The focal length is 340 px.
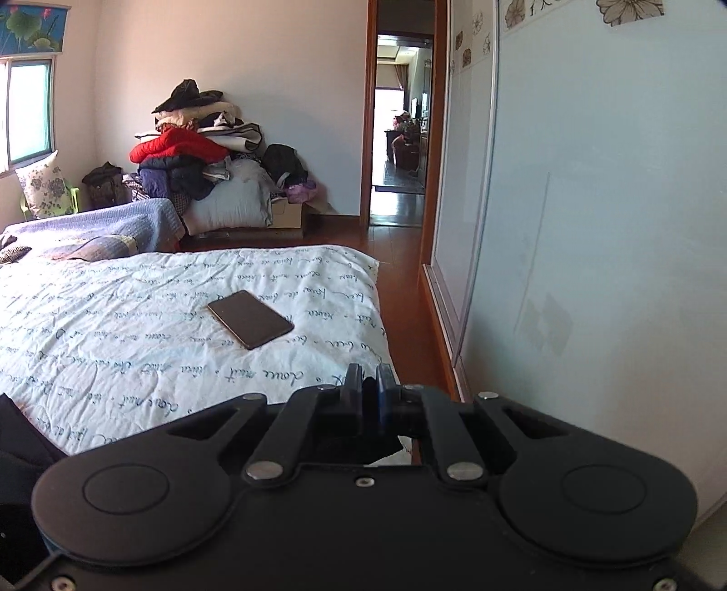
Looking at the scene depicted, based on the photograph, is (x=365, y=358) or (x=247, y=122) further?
(x=247, y=122)

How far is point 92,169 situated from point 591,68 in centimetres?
364.2

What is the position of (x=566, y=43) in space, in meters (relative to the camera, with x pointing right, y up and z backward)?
(0.294, 0.370, -0.326)

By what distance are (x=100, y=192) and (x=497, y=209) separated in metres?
3.131

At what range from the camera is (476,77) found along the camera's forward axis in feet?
2.697

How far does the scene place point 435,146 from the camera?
1.412 meters

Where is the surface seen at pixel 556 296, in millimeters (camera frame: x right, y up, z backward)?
(282, -1, -444)

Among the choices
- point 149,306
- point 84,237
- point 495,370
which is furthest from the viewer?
point 84,237

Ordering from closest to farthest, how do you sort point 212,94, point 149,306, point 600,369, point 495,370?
1. point 600,369
2. point 149,306
3. point 495,370
4. point 212,94

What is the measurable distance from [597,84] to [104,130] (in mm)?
3577

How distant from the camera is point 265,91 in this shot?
7.127ft

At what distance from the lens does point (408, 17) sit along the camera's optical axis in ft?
6.864

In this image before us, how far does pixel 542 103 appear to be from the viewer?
1.455 ft

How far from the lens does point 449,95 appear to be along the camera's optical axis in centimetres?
124.8

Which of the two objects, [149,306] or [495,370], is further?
[495,370]

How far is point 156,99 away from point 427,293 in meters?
2.715

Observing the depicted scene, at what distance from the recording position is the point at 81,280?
597 mm

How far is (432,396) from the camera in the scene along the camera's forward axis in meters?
0.093

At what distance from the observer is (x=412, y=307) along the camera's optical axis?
156.4 centimetres

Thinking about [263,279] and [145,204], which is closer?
[263,279]

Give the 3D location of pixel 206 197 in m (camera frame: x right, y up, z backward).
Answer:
(-1.047, 0.647, -1.986)

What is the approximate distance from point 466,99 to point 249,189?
156.4 centimetres

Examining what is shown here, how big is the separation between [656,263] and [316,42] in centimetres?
265.1
